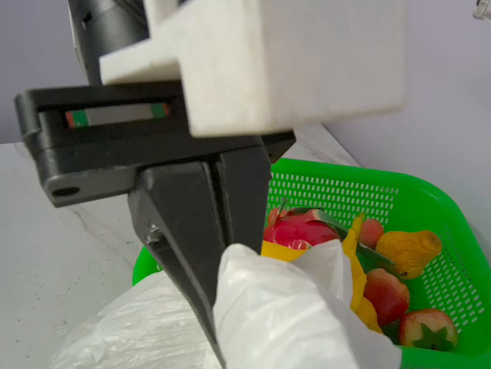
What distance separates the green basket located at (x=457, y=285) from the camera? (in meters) It's 0.379 m away.
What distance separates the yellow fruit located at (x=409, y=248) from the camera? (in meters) It's 0.416 m away.
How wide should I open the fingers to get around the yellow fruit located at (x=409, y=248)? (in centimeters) About 5.5 cm.
